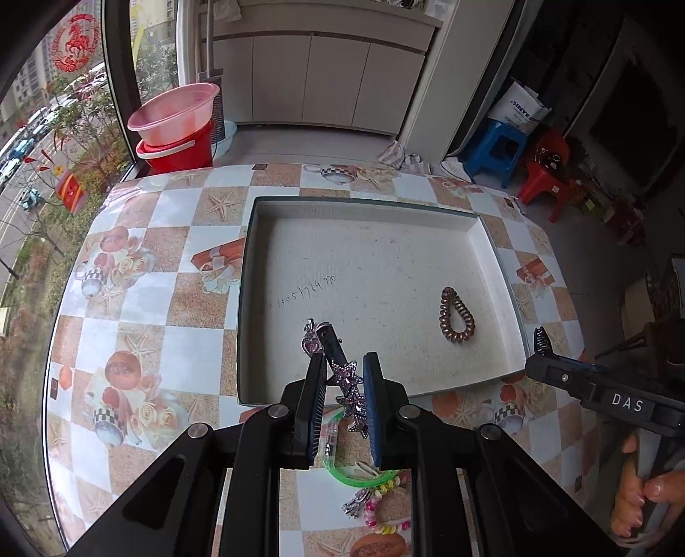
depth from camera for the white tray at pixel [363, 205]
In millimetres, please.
291 millimeters

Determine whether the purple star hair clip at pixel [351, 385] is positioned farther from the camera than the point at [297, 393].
yep

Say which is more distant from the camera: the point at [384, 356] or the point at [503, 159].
the point at [503, 159]

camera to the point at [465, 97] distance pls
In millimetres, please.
987 millimeters

